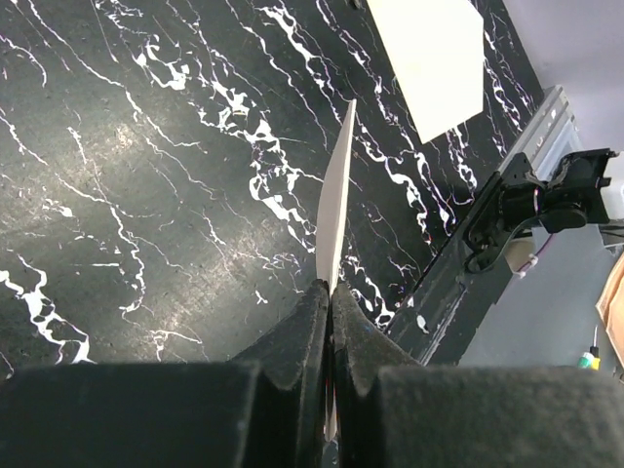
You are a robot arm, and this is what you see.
* **measured depth of the point at (566, 177):** 486 millimeters
* **closer to viewer the point at (495, 326) vs the point at (56, 93):** the point at (56, 93)
* **the point at (26, 343) depth (from camera):** 285 millimeters
* **depth at the point at (72, 325):** 300 millimeters
* **distance camera to the point at (511, 353):** 587 millimeters
